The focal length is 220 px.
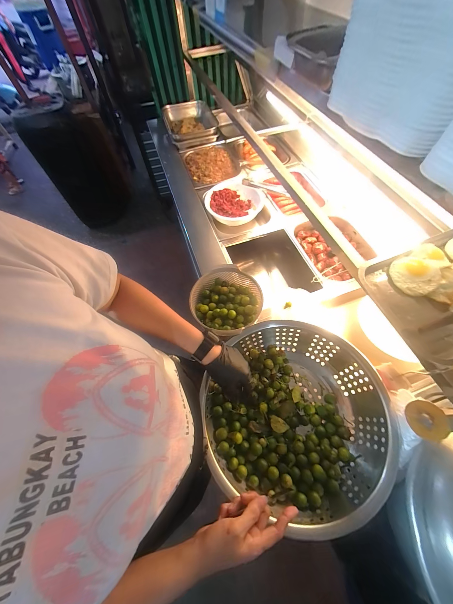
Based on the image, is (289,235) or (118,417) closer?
(118,417)

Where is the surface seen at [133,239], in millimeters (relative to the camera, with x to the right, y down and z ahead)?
(-877, -593, 2062)

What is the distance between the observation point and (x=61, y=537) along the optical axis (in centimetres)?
17.2

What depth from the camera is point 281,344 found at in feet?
1.875

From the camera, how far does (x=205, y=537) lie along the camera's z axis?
0.320 meters

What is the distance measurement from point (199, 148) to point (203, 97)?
34.6cm

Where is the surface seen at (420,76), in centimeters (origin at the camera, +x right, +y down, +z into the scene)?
(19.0, -22.1, 21.3)

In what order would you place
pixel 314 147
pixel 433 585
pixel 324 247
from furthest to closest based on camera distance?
pixel 314 147 > pixel 324 247 > pixel 433 585

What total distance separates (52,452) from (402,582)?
744 mm

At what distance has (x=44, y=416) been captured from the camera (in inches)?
7.08

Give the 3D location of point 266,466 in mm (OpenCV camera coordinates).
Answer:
(81, 334, 443)

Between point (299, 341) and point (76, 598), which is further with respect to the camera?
point (299, 341)

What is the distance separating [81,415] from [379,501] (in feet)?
1.595

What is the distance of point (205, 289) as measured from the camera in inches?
25.17

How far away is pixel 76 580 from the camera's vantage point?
0.171 metres

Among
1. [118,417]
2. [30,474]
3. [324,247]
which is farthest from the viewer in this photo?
[324,247]

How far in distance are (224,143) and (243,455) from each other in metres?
1.392

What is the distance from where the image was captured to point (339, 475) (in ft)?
1.416

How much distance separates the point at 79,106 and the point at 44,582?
8.601 ft

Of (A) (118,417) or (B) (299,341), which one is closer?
(A) (118,417)

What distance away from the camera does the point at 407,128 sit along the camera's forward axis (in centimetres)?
24.4

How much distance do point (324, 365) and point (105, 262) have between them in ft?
1.730

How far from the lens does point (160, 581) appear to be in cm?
29.0
